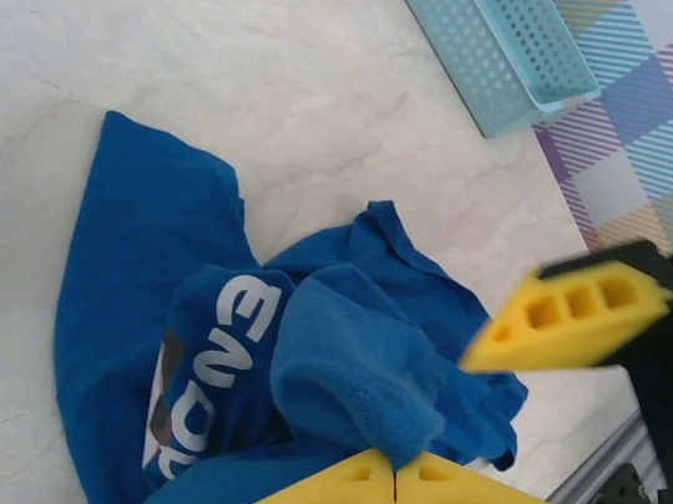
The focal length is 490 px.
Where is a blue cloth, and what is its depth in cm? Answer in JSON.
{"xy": [219, 376], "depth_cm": 24.0}
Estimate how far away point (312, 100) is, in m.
0.47
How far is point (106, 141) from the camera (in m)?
0.33
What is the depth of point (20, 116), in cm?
30.9
